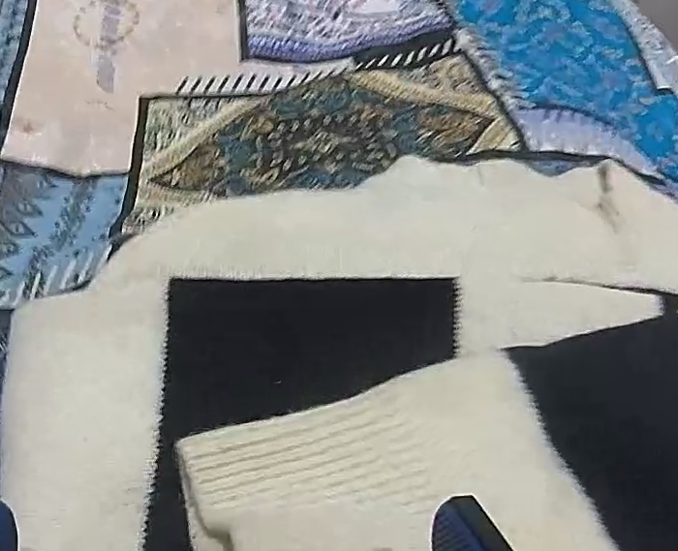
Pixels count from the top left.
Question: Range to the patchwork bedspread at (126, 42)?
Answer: 42.1 centimetres

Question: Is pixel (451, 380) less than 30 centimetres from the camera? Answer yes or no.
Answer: Yes

